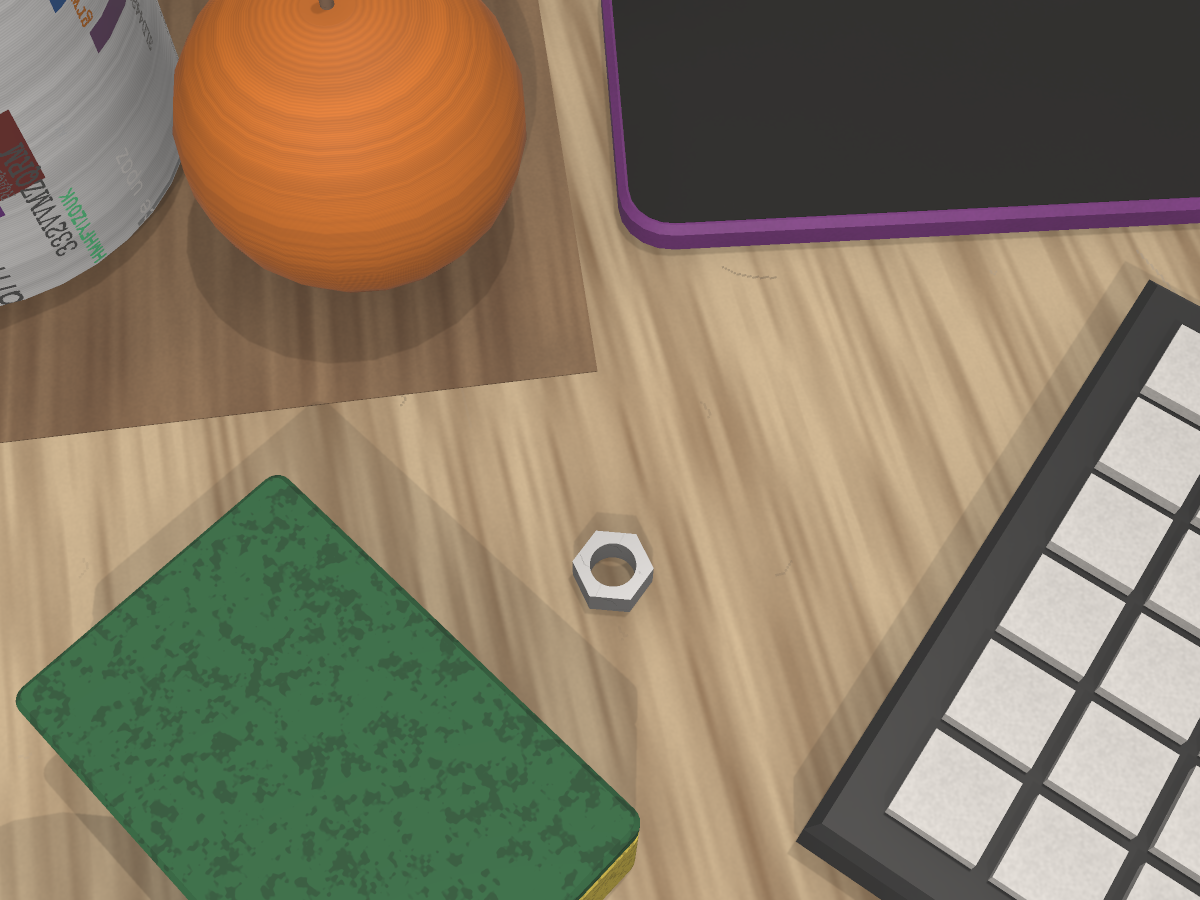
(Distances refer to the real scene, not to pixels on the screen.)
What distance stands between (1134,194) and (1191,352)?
4.3cm

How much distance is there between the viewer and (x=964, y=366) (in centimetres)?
29.5

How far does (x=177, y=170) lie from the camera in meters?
0.31

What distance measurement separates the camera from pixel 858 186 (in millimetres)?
304

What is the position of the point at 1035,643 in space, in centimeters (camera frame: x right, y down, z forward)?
(7.4, 3.3, 25.1)

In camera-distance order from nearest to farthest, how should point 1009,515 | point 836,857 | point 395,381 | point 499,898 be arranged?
point 499,898, point 836,857, point 1009,515, point 395,381

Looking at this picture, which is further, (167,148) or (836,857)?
(167,148)

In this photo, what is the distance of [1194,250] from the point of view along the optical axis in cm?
30.7

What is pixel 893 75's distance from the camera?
31.7 centimetres

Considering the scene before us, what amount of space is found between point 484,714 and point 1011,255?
152 mm

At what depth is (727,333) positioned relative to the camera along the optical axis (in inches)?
11.72

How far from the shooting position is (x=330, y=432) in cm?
28.7

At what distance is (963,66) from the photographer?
0.32m

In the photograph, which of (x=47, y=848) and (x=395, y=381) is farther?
(x=395, y=381)

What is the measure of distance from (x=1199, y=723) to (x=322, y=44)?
187mm

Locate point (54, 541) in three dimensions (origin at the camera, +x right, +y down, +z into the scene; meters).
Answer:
(-0.102, 0.017, 0.277)
